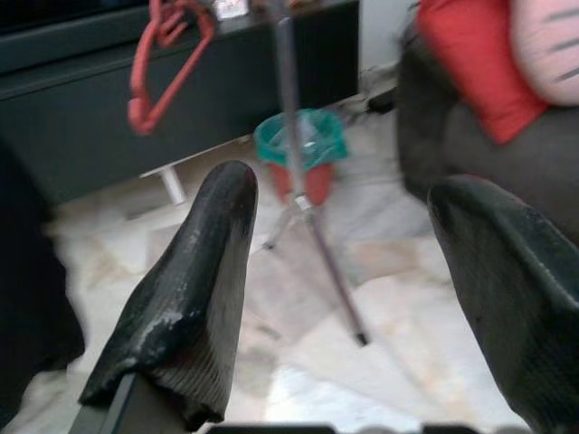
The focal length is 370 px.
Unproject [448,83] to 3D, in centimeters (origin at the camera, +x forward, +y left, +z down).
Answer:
(83.4, -36.3, -29.9)

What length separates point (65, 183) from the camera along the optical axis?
0.933 metres

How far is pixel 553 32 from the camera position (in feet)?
1.904

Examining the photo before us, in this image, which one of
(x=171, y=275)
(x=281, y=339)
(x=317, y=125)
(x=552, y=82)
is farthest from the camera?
(x=317, y=125)

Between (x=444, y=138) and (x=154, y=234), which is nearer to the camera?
(x=444, y=138)

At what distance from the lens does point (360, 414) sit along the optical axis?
0.690 m

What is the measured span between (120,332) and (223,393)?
27mm

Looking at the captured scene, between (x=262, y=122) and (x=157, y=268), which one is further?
(x=262, y=122)

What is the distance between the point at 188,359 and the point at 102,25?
3.634ft

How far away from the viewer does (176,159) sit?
1049 mm

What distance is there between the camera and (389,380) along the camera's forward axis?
732 mm

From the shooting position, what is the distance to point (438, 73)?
847 millimetres

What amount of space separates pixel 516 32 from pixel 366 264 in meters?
0.581

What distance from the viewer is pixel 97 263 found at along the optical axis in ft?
3.304

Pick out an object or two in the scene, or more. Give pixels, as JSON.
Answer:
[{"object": "teal-lined red bin", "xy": [304, 157]}]

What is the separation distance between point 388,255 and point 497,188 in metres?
0.898

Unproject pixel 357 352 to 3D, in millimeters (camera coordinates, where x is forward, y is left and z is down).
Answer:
(779, -143, 301)

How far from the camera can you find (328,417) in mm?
691
